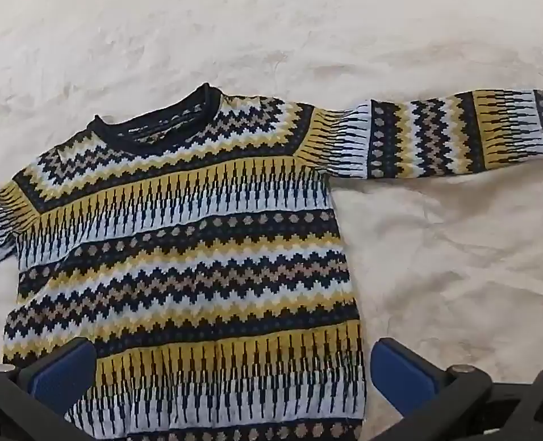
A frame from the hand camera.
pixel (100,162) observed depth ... 0.444 m
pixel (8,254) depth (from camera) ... 0.399 m
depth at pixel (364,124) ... 0.435 m
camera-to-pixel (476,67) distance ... 0.464 m
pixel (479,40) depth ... 0.491 m
